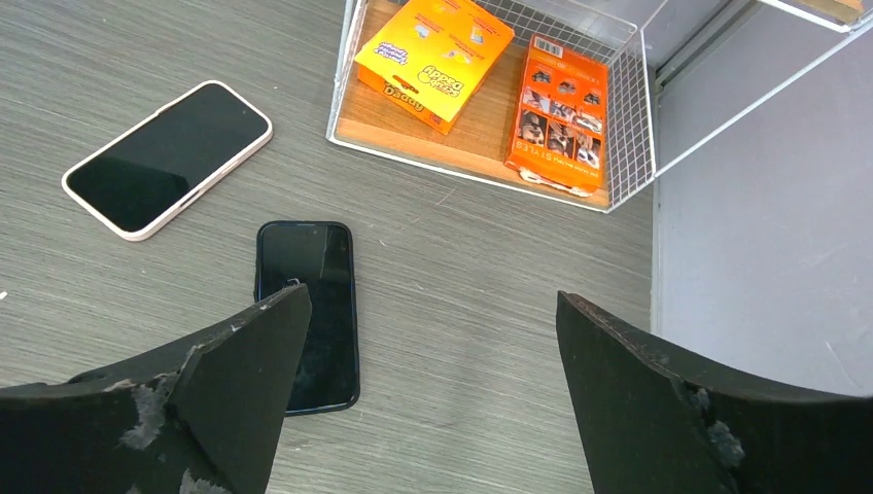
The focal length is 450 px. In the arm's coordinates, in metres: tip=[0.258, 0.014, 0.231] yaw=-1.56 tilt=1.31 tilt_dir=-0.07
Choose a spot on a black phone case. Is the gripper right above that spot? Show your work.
Black phone case: at (280, 221)
Going straight down, the gripper lands at: (356, 378)
Gap right in the image ≈ -0.072 m
Gap up in the image ≈ 0.121 m
Image right, in the arm's axes = (cos(yaw), sin(yaw)) = (cos(-1.56), sin(-1.56)) = (0.011, -1.000)
Image up, in the arm's axes = (-sin(yaw), cos(yaw)) = (1.000, 0.011)
Move = gap right · image right + gap up · image up = -0.072 · (0.011, -1.000) + 0.121 · (1.000, 0.011) = (0.120, 0.073) m
Target = tip + move = (0.258, 0.014) + (0.120, 0.073) = (0.378, 0.087) m
Length of the move = √(0.120² + 0.073²) = 0.140 m
Lined up (within 0.02 m)? 0.140 ≥ 0.02, so no
